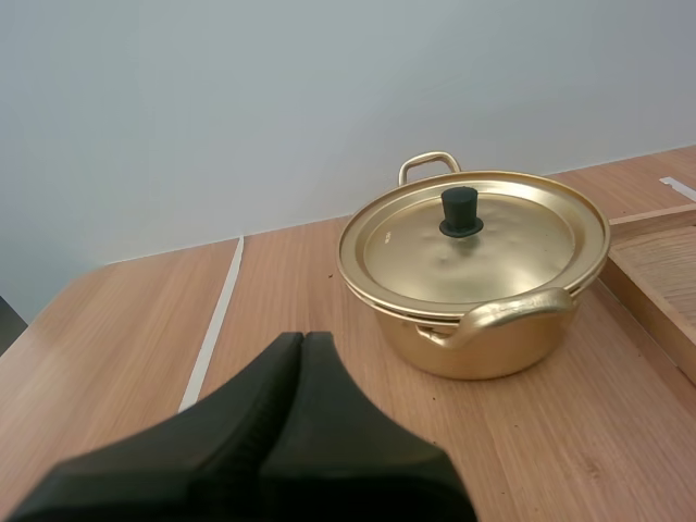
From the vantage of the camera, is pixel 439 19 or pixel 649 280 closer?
pixel 649 280

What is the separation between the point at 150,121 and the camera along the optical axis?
16.94 inches

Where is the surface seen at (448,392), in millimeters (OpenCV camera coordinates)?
(59, 84, 267)

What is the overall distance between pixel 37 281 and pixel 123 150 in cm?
22.9

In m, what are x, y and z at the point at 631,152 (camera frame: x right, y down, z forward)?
(0.311, -0.121, 0.473)

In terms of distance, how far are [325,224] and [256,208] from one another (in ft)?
0.27

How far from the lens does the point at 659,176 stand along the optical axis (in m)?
0.43

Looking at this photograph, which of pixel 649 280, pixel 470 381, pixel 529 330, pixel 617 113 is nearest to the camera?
pixel 529 330

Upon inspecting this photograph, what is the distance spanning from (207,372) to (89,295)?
0.771ft

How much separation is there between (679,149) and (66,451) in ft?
2.11

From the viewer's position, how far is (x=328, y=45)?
15.74 inches

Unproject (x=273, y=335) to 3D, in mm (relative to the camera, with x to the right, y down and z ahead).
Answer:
(-67, 62, 346)

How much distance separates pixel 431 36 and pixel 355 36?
0.07m

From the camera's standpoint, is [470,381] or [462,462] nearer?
[462,462]

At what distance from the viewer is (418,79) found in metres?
0.42

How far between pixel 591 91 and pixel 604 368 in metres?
0.31

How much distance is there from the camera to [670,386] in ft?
0.78

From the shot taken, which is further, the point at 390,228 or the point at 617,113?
the point at 617,113

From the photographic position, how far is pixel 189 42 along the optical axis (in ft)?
1.29

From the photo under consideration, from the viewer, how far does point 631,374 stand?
250 millimetres

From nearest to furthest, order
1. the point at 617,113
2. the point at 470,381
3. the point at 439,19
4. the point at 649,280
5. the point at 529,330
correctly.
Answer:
the point at 529,330 → the point at 470,381 → the point at 649,280 → the point at 439,19 → the point at 617,113

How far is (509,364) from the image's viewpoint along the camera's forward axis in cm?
25.0

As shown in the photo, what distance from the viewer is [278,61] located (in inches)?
15.97
